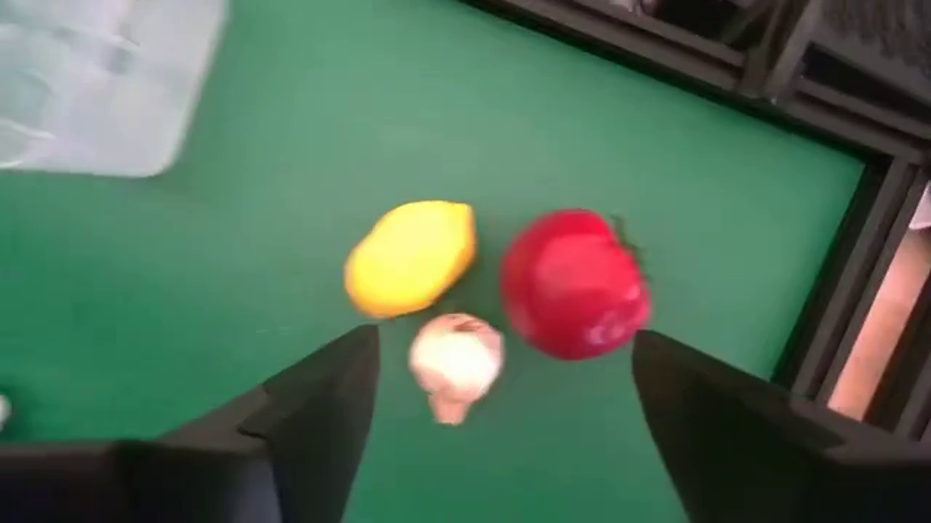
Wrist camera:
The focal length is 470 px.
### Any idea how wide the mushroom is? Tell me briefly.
roughly 0.044 meters

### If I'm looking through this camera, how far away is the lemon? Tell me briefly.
0.213 meters from the camera.

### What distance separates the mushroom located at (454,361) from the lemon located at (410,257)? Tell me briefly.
About 0.052 meters.

